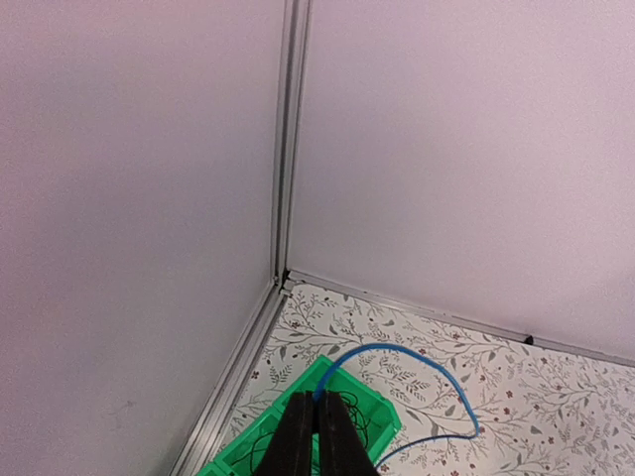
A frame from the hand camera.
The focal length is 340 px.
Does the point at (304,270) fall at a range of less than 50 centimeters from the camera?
No
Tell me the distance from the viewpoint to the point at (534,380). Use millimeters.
Estimated at 577 millimeters.
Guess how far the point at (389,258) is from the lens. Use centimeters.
66.3 centimeters, roughly.
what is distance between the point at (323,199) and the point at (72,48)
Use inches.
roughly 19.8 inches
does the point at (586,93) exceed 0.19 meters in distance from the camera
Yes
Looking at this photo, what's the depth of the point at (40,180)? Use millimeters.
It's about 159 millimeters away.
